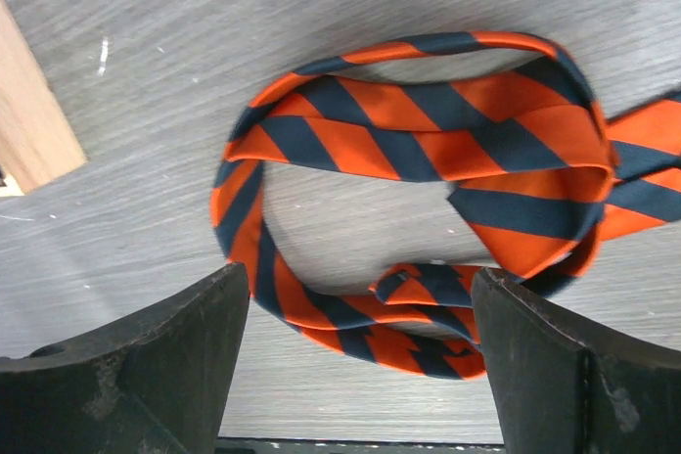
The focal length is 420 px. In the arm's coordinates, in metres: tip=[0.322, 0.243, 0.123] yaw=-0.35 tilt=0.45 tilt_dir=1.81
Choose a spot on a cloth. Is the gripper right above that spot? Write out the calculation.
Cloth: pixel (569, 179)
Where the gripper would land: (401, 184)
Gap right in the image ≈ 0.077 m
Gap up in the image ≈ 0.014 m
Image right, in the arm's axes = (cos(yaw), sin(yaw)) = (cos(-0.35), sin(-0.35)) = (0.939, -0.343)
Image up, in the arm's axes = (-sin(yaw), cos(yaw)) = (0.343, 0.939)
Move = gap right × image right + gap up × image up = 0.077 × (0.939, -0.343) + 0.014 × (0.343, 0.939) = (0.077, -0.013) m
Goal = tip + move = (0.322, 0.243) + (0.077, -0.013) = (0.399, 0.230) m
Distance to move = √(0.077² + (-0.013)²) = 0.078 m
Lined up (within 0.02 m)? 0.078 ≥ 0.02, so no
